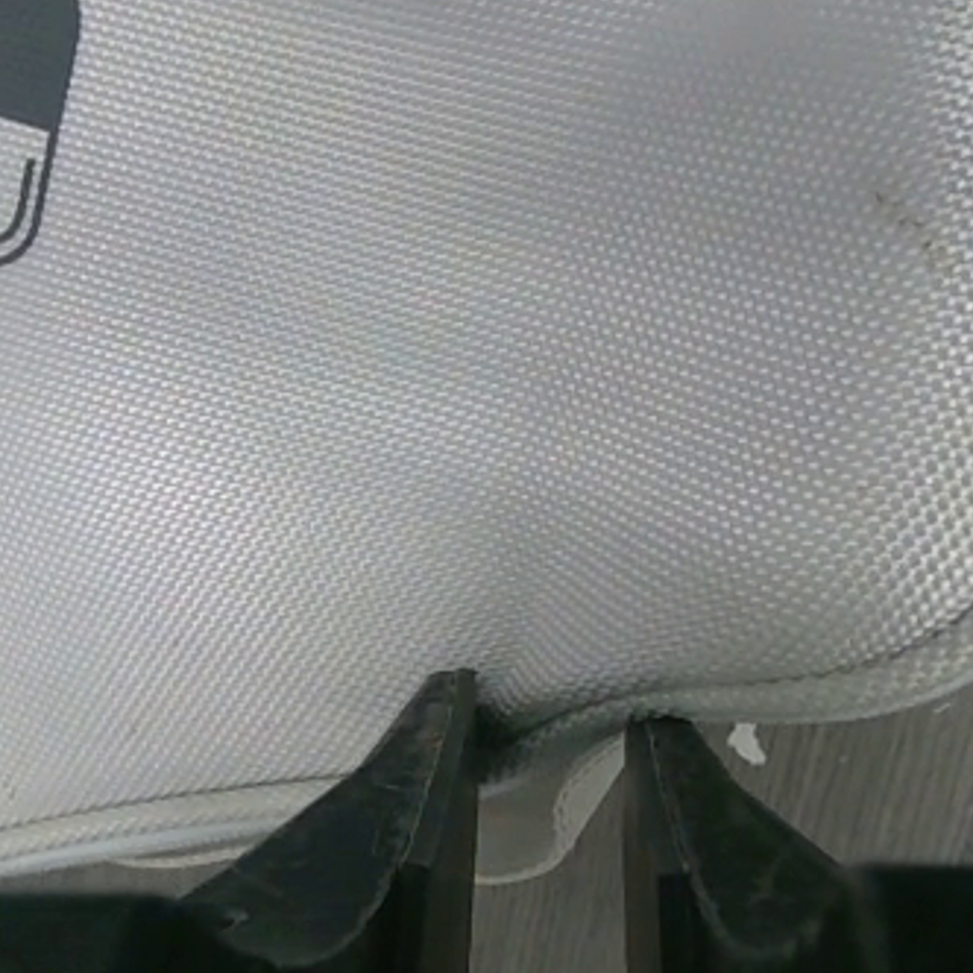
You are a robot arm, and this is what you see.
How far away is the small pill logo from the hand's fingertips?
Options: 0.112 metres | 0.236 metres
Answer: 0.112 metres
